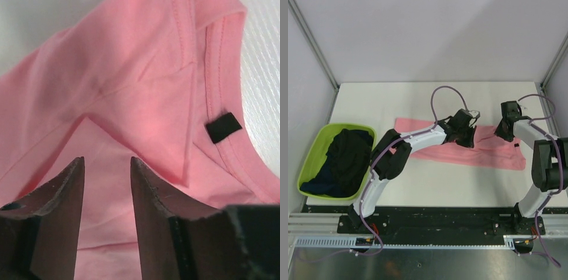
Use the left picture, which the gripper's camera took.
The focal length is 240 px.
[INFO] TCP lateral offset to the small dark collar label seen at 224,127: right: 8 centimeters
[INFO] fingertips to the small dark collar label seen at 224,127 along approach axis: 3 centimeters
